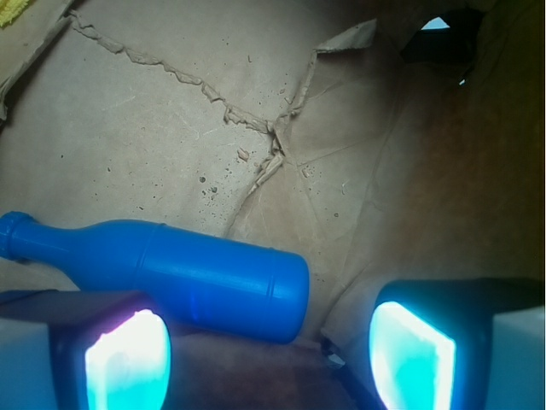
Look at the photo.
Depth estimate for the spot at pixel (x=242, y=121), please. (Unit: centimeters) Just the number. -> 13.3
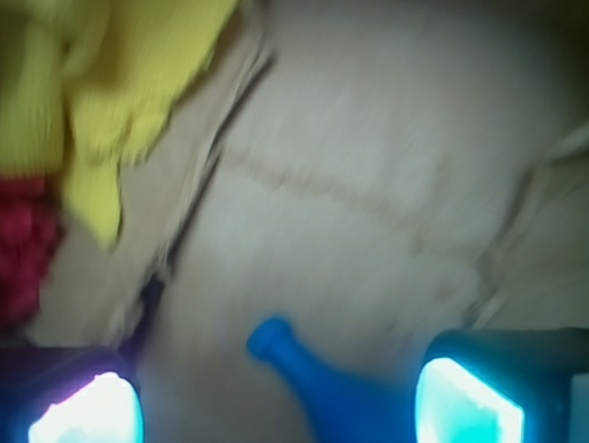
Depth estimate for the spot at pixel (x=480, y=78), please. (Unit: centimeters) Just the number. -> 14.6
